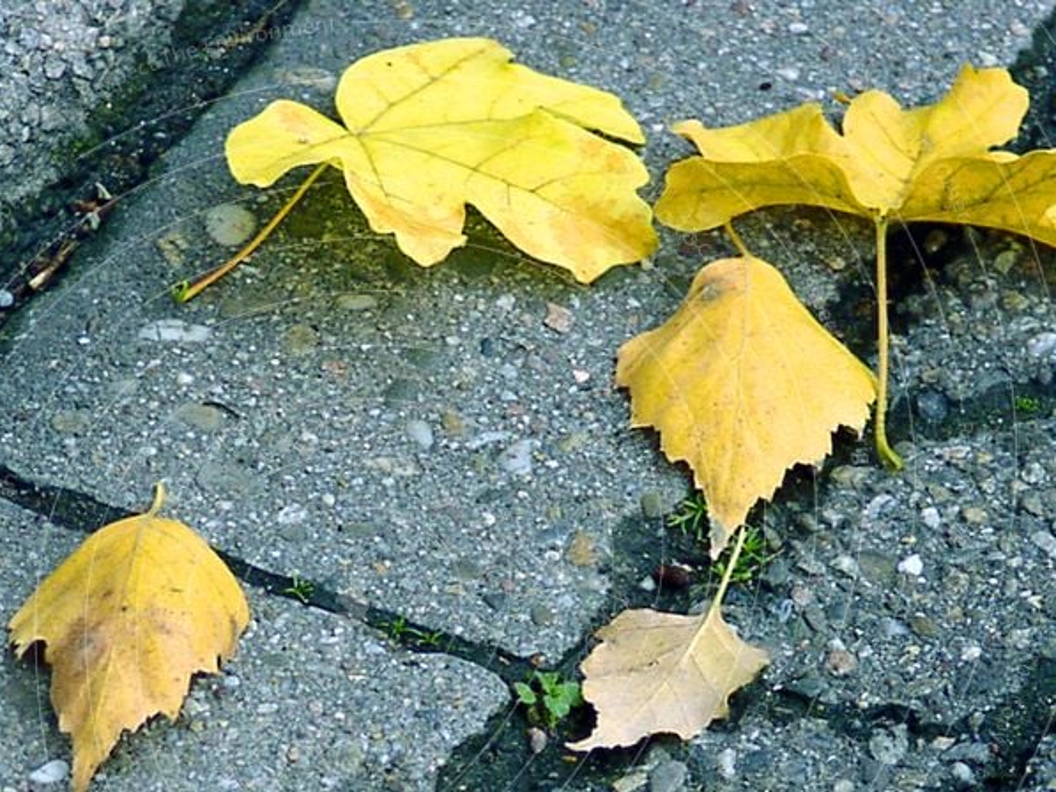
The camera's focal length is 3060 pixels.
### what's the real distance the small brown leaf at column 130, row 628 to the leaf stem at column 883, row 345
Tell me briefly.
approx 144 millimetres

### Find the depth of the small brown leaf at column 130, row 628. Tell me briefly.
Roughly 488 millimetres.

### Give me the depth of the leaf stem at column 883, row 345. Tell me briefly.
It's 532 millimetres away.

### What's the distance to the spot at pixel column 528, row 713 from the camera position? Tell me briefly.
Approximately 495 millimetres.

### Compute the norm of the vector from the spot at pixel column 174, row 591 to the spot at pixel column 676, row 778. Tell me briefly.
I get 86 millimetres.

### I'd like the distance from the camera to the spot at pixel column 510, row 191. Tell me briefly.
It's roughly 545 millimetres from the lens.

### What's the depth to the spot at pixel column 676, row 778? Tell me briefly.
The depth is 487 millimetres.

